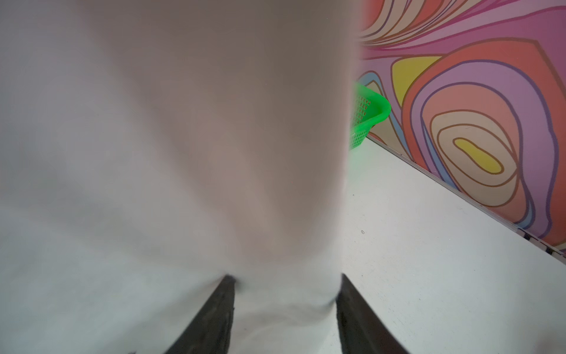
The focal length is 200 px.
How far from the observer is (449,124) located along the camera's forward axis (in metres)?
0.416

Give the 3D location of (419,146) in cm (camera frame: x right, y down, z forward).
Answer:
(33.1, -6.2, 48.4)

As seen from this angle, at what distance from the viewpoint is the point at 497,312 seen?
261 mm

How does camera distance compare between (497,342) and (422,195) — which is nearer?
(497,342)

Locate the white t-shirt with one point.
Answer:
[183, 153]

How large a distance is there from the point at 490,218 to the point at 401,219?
16.3 centimetres

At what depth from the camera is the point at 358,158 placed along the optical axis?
0.451 meters

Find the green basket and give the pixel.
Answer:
(367,113)

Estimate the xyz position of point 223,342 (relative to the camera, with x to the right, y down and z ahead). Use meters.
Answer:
(-0.025, 0.063, 0.080)

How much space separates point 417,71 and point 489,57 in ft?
0.366

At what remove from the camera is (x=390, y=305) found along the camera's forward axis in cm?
26.4

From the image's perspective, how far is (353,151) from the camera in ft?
1.526

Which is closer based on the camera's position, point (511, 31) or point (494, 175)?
point (511, 31)

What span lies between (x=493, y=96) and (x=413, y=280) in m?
0.332

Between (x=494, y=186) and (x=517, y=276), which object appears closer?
(x=517, y=276)

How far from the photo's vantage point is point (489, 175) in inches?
15.70

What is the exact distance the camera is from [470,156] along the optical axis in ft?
1.350

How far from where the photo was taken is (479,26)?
0.327m

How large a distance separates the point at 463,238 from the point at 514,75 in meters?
0.259
